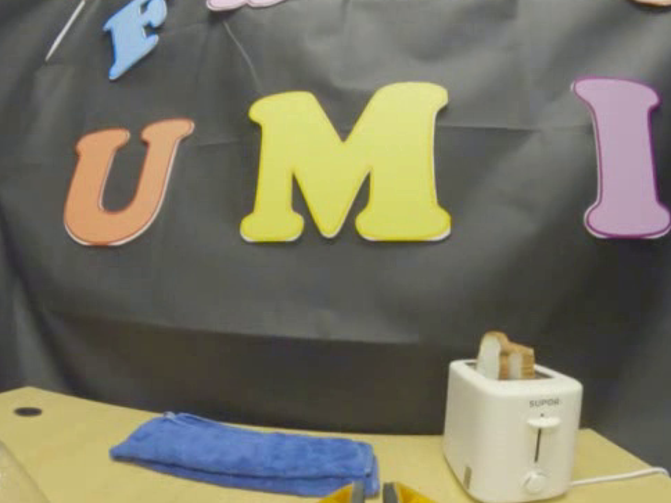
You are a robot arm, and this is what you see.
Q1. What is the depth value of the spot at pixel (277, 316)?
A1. approximately 708 millimetres

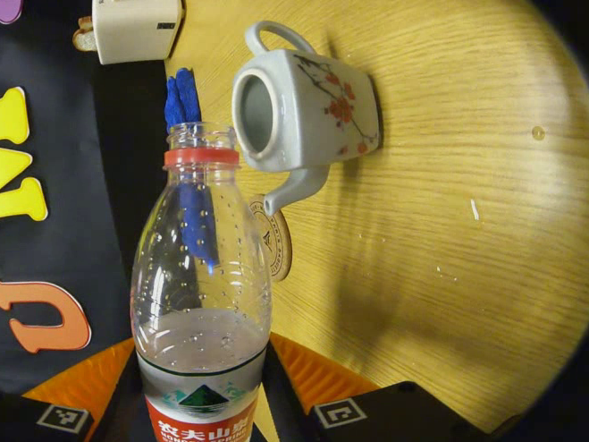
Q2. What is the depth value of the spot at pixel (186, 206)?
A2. approximately 89 millimetres

